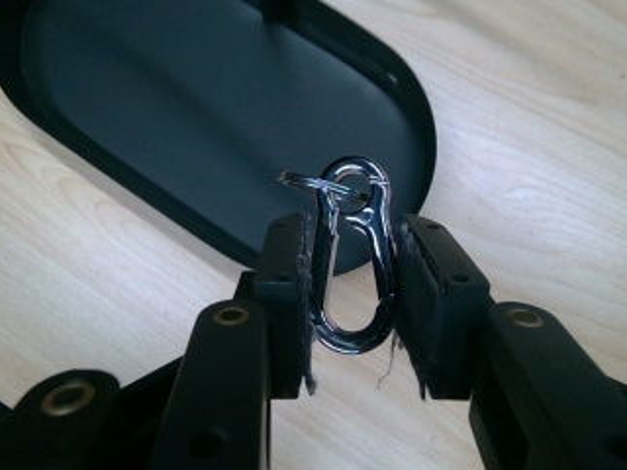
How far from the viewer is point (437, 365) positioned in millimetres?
78

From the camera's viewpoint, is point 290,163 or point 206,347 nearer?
point 206,347

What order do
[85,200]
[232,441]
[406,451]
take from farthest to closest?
[85,200] → [406,451] → [232,441]

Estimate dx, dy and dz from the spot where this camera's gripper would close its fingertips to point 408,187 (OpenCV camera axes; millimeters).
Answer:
(49, -37, 154)

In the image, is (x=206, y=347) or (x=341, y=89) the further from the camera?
(x=341, y=89)

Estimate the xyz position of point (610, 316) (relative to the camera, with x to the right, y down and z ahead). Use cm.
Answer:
(18.1, 4.9, 25.5)

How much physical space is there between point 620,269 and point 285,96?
0.770 feet

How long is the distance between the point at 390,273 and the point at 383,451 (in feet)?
0.672

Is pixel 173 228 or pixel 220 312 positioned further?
pixel 173 228

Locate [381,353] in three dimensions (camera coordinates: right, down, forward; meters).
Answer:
(0.042, 0.073, 0.261)

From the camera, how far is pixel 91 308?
27.4 centimetres

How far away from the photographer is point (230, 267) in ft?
0.889

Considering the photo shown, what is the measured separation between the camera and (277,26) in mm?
278

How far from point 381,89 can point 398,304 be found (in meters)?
0.209

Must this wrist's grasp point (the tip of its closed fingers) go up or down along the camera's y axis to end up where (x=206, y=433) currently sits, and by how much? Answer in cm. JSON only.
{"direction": "down", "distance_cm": 1.7}

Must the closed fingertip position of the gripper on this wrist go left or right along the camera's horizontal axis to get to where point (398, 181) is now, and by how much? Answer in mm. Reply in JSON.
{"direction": "right", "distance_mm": 43}

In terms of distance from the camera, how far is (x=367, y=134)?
0.890 ft

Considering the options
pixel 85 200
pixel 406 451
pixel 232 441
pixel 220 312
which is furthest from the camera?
pixel 85 200

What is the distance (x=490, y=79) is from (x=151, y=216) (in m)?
0.235

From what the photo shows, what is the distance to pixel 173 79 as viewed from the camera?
28.2 cm

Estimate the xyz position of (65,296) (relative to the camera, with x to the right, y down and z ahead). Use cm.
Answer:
(-16.0, 4.0, 27.6)

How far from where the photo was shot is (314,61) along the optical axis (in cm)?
27.6

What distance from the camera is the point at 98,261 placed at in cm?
27.6

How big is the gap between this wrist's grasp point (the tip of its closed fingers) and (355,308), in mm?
158

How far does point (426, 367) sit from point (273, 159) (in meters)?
0.213

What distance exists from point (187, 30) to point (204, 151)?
0.274ft

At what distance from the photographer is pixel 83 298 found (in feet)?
0.903
